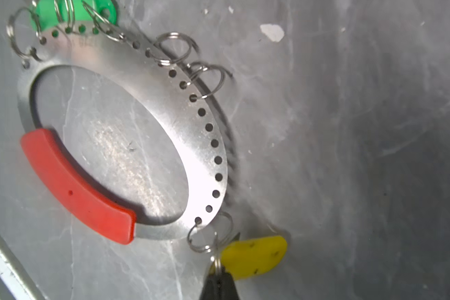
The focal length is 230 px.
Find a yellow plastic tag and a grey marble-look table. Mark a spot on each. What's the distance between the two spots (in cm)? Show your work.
Yellow plastic tag: at (256, 257), depth ≈ 11.8 cm
Grey marble-look table: at (372, 132), depth ≈ 12.5 cm
Gap in the image plane ≈ 8.7 cm
Depth gap = 12.5 − 11.8 = 0.7 cm
Straight-line distance = √(gap in the image plane² + depth gap²) = √(8.7² + 0.7²) = 8.7 cm
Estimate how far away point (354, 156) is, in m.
0.126
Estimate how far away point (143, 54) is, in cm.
12.5
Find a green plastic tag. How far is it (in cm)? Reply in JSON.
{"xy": [86, 3], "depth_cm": 12.4}
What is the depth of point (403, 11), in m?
0.124
